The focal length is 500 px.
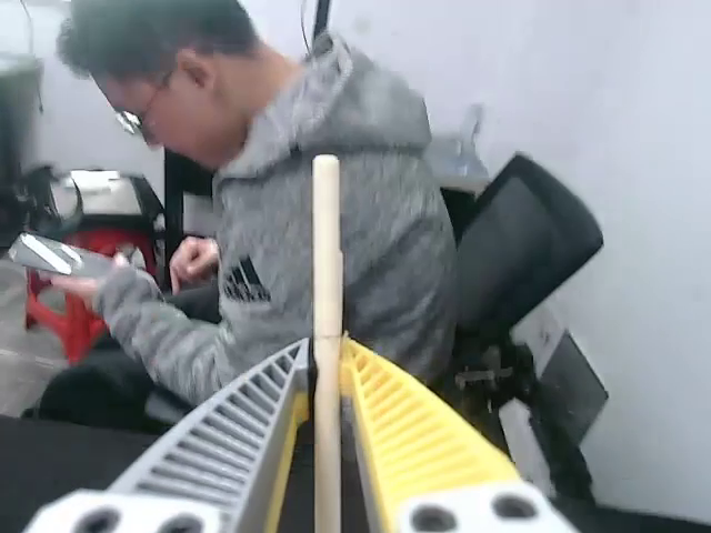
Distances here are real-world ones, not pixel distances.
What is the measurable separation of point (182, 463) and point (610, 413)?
132.6 cm

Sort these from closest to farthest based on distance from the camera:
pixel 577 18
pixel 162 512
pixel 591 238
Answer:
1. pixel 162 512
2. pixel 591 238
3. pixel 577 18

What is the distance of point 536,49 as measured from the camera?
1.718 metres

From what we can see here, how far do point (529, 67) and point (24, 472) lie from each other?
5.937 ft

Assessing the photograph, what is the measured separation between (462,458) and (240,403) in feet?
0.148

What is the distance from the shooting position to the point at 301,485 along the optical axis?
47.8cm

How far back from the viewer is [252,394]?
108mm

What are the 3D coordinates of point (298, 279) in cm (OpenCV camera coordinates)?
(-5.1, 2.2, 57.4)

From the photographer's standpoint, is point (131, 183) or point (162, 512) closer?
point (162, 512)

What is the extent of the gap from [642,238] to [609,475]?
556 mm

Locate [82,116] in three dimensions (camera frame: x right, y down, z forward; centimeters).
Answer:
(-95.8, -53.0, 186.6)

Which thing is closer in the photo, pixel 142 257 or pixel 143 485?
pixel 143 485

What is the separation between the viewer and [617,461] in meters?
1.149

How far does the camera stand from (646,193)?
1.208 metres

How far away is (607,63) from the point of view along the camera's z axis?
1427mm

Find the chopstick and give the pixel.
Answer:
(327, 244)

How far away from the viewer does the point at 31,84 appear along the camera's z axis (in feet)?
5.886

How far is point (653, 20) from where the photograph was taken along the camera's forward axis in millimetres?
1282
